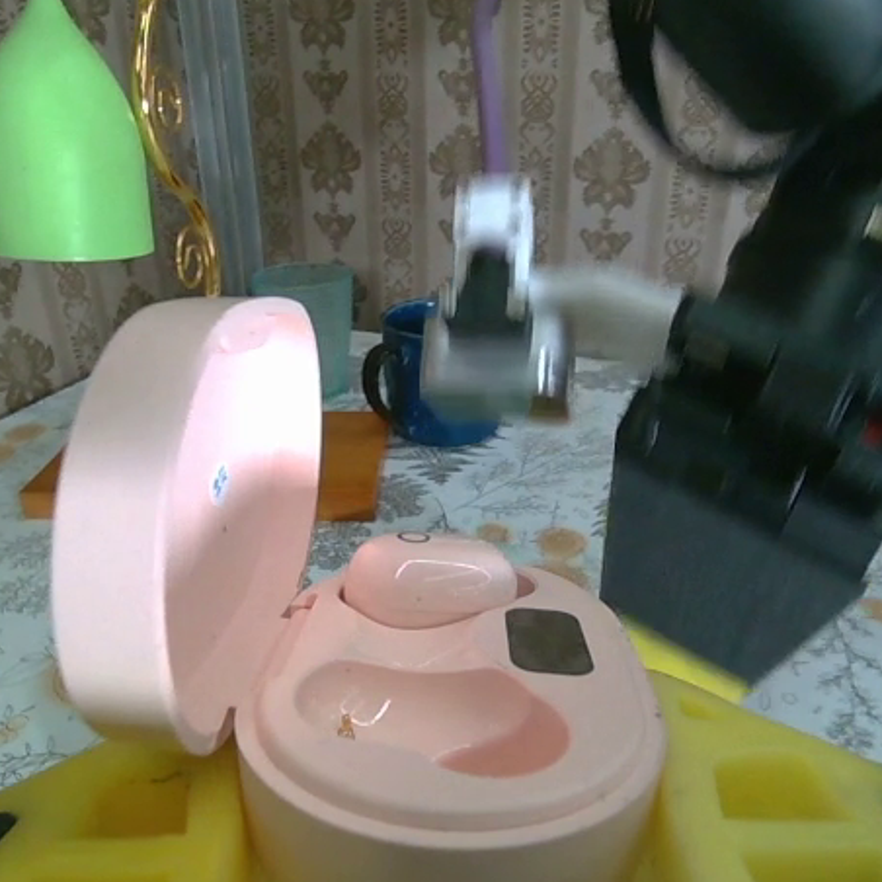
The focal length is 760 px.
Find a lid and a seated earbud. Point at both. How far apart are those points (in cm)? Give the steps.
Lid: pixel (203, 510), depth ~ 7.2 cm
Seated earbud: pixel (406, 580), depth ~ 8.4 cm
Difference in the image plane ~ 2.1 cm
Depth difference = 8.4 - 7.2 = 1.2 cm
Total distance = sqrt(difference in the image plane**2 + depth difference**2) = sqrt(2.1**2 + 1.2**2) = 2.4 cm
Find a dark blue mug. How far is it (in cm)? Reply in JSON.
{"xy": [393, 363], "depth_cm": 51.1}
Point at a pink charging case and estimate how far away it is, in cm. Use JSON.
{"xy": [459, 812], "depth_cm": 5.4}
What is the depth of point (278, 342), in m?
0.086
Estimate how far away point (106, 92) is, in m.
0.358
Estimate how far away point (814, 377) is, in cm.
15.3
